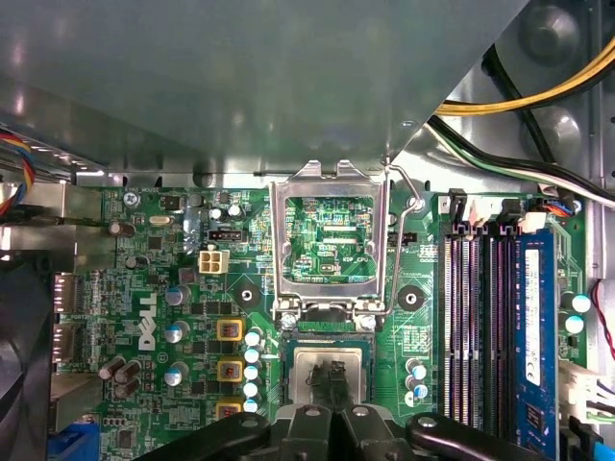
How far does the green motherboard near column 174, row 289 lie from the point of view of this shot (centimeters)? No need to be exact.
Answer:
It's 17 cm away.
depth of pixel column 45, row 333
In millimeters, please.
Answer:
It's roughly 124 mm from the lens.
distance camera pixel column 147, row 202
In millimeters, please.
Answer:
Roughly 179 mm.
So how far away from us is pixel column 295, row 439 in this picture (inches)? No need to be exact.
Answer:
The depth is 3 in.
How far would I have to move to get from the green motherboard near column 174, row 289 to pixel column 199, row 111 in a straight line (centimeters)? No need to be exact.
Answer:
Close to 9 cm.
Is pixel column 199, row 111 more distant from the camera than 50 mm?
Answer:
Yep
